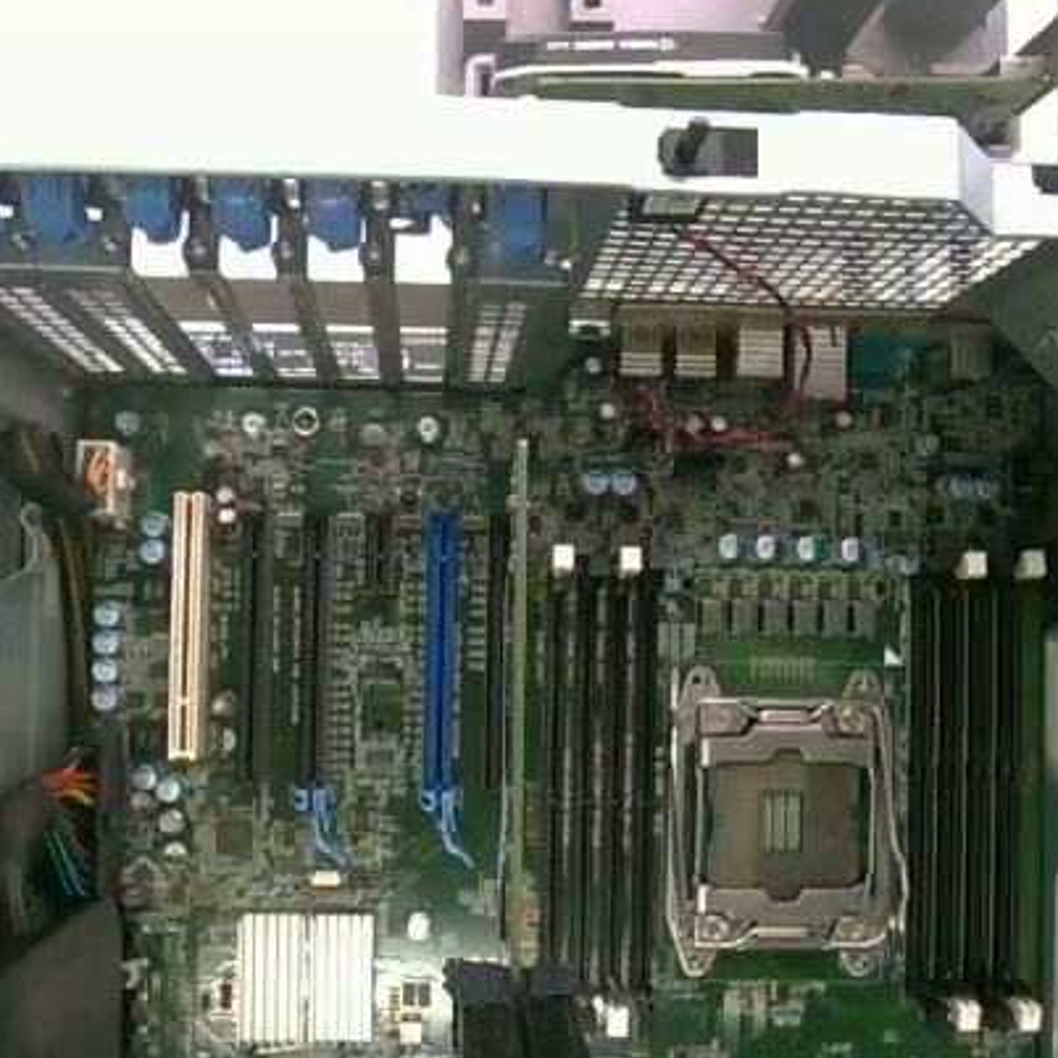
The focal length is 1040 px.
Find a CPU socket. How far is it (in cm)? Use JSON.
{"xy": [782, 838], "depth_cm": 34.5}
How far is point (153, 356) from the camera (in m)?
0.313
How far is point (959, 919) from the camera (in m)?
0.347
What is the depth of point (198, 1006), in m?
0.340
